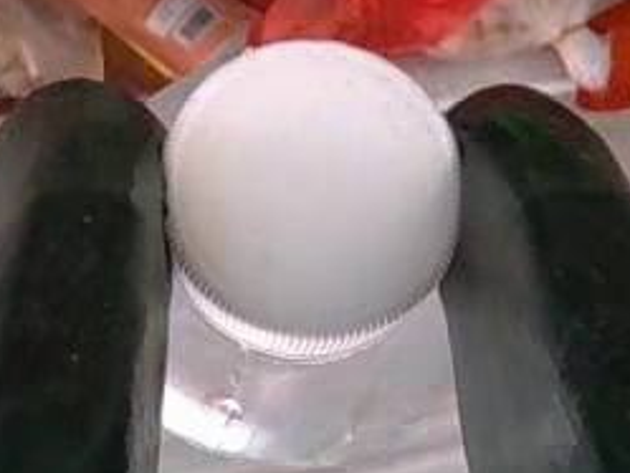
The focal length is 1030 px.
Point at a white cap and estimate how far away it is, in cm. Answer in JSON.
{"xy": [312, 165], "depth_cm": 9.3}
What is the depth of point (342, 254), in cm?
9.1
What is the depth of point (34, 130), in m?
0.096
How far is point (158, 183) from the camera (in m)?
0.092
